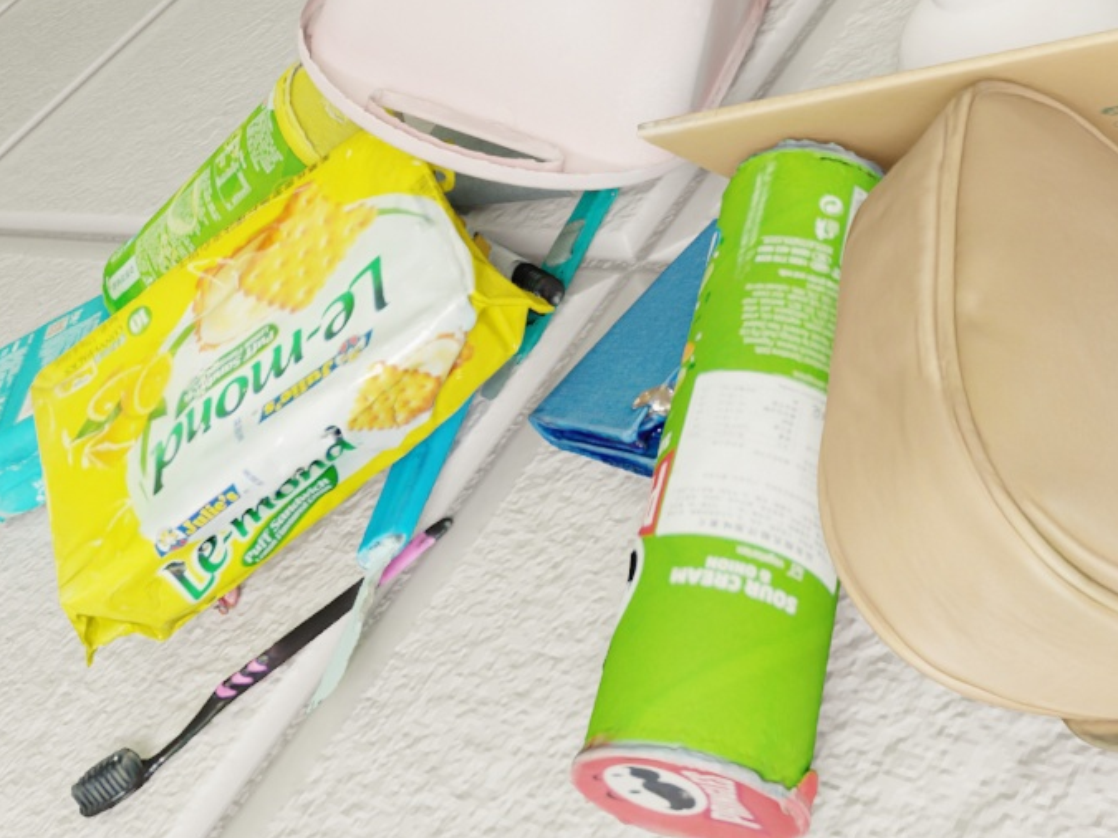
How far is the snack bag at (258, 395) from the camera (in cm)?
67.9
